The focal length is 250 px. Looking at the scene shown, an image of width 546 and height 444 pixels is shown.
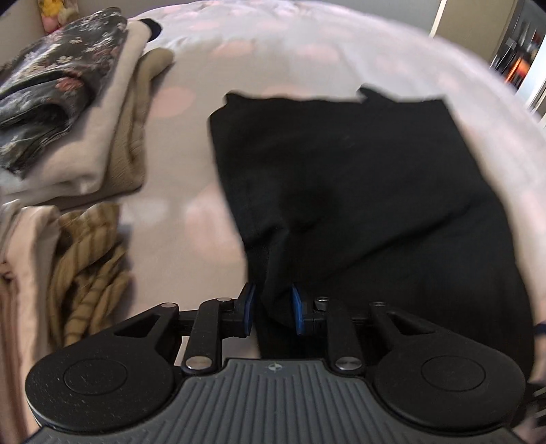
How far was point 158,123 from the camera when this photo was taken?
25.3cm

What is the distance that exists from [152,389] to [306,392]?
0.037 meters

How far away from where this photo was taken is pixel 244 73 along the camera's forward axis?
1.032 feet

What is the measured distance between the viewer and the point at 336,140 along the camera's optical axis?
0.231 metres

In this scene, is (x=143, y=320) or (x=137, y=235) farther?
(x=137, y=235)

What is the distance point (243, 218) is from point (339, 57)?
1.246ft

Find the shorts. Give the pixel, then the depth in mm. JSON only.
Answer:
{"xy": [358, 178], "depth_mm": 214}

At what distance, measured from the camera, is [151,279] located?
176mm

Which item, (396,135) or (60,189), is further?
(396,135)

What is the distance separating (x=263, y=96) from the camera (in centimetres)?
28.8

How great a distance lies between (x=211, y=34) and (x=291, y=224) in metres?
0.472

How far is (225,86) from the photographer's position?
0.295m

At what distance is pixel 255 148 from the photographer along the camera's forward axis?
212mm

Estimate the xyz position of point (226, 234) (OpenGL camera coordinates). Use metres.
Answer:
(-0.038, -0.005, -0.197)

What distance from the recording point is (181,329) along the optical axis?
9.0cm

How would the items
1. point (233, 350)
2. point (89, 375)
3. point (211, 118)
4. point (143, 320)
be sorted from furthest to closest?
point (211, 118), point (233, 350), point (143, 320), point (89, 375)

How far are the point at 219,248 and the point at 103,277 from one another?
92 mm

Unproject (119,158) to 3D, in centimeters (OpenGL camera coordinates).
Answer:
(-13.7, 6.1, -19.0)
